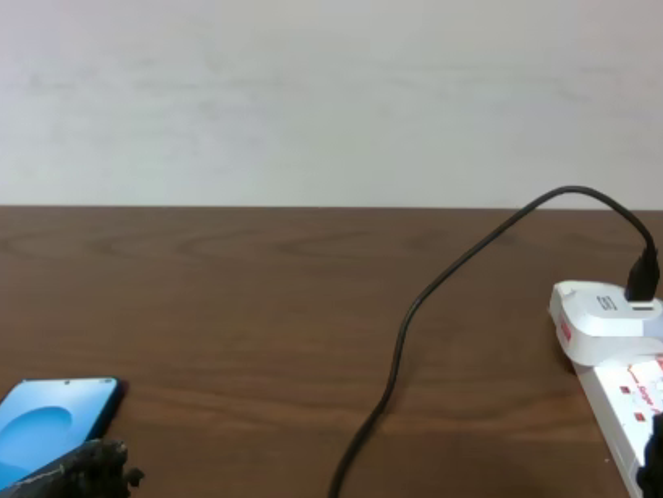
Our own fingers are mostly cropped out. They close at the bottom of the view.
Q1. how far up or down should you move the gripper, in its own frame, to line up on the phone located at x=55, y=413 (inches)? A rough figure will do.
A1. The gripper should go 5 inches down.

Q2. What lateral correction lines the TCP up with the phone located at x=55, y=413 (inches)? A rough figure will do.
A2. Just about 8 inches left.

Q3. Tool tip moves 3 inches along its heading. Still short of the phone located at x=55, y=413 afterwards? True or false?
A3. true

